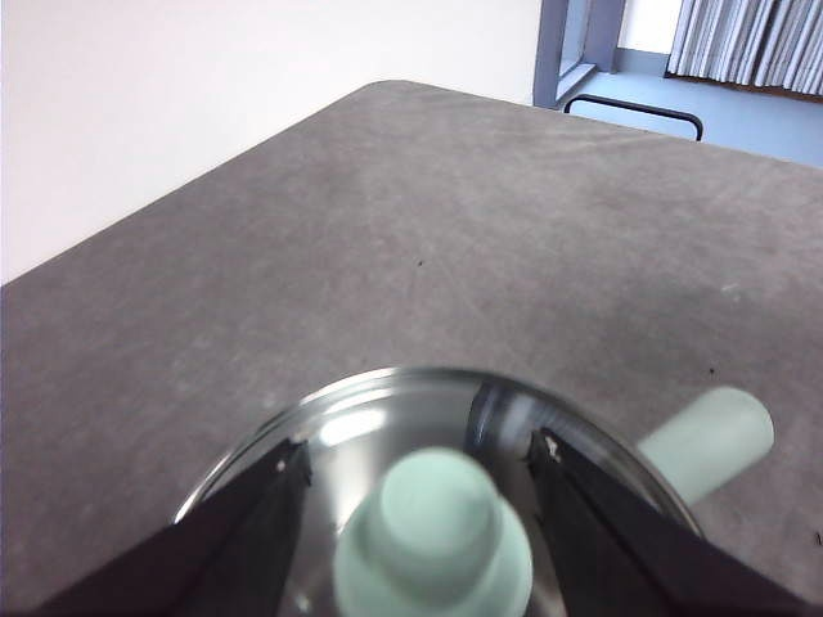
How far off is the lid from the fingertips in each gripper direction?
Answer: right: 0.2 centimeters / down: 1.9 centimeters / back: 0.6 centimeters
